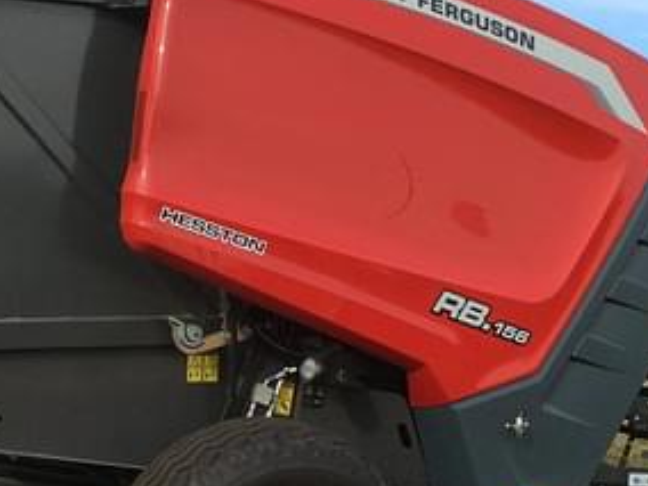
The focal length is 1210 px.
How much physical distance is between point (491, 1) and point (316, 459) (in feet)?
5.14

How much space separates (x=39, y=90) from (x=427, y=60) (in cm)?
119

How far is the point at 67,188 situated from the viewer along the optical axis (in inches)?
143

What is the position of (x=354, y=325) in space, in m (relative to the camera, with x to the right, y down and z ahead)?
(0.09, 0.25, 3.68)

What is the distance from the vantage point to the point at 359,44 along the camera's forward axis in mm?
3728

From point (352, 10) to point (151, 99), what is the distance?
27.3 inches

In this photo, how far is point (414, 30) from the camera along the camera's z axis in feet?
12.4

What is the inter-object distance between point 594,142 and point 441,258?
0.69 metres

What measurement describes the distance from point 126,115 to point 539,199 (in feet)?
4.44

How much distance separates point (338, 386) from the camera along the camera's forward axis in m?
4.01

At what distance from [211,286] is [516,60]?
1213 mm

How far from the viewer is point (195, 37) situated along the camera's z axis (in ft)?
11.5

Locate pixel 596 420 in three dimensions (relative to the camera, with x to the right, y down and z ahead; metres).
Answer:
(0.93, 0.61, 4.15)

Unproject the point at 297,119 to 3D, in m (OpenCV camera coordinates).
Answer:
(-0.08, -0.37, 3.66)

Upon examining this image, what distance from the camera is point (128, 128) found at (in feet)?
12.2

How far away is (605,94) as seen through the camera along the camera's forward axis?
4.10 meters

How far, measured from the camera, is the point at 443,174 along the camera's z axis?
3829mm

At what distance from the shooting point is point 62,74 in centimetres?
362
